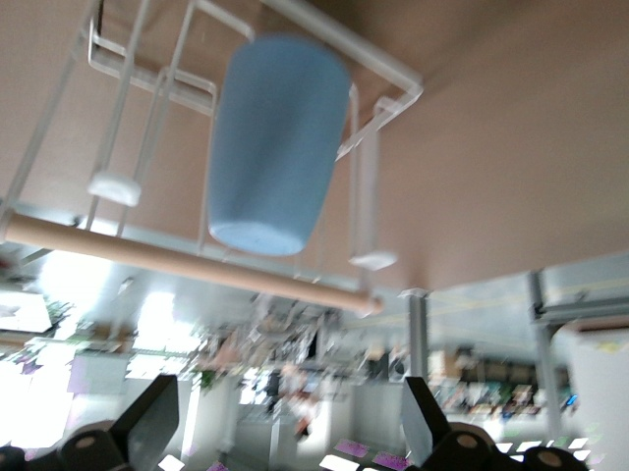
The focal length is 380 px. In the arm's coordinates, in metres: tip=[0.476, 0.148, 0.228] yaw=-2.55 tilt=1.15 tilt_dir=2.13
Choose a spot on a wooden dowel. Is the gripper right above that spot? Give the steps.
Wooden dowel: at (177, 260)
Where the gripper would land: (314, 102)
Gap right in the picture ~ -0.074 m
Gap up in the picture ~ -0.032 m
Picture right, in the arm's axes = (cos(yaw), sin(yaw)) = (cos(-2.55), sin(-2.55)) = (-0.830, -0.558)
Picture up, in the arm's axes = (-sin(yaw), cos(yaw)) = (0.558, -0.830)
Move = gap right * picture right + gap up * picture up = -0.074 * (-0.830, -0.558) + (-0.032) * (0.558, -0.830) = (0.044, 0.068) m
New position = tip + move = (0.476, 0.148) + (0.044, 0.068) = (0.520, 0.216) m
Distance to move = sqrt(0.044**2 + 0.068**2) = 0.081 m
Lined up (within 0.02 m)? 0.081 >= 0.02, so no
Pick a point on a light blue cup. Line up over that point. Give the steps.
Light blue cup: at (275, 148)
Where the gripper would land: (314, 102)
Gap right in the picture ~ -0.018 m
Gap up in the picture ~ 0.004 m
Picture right, in the arm's axes = (cos(yaw), sin(yaw)) = (cos(-2.55), sin(-2.55)) = (-0.830, -0.558)
Picture up, in the arm's axes = (-sin(yaw), cos(yaw)) = (0.558, -0.830)
Move = gap right * picture right + gap up * picture up = -0.018 * (-0.830, -0.558) + 0.004 * (0.558, -0.830) = (0.017, 0.007) m
New position = tip + move = (0.476, 0.148) + (0.017, 0.007) = (0.493, 0.155) m
Distance to move = sqrt(0.017**2 + 0.007**2) = 0.018 m
Lined up to begin with (within 0.02 m)? 0.018 < 0.02, so yes
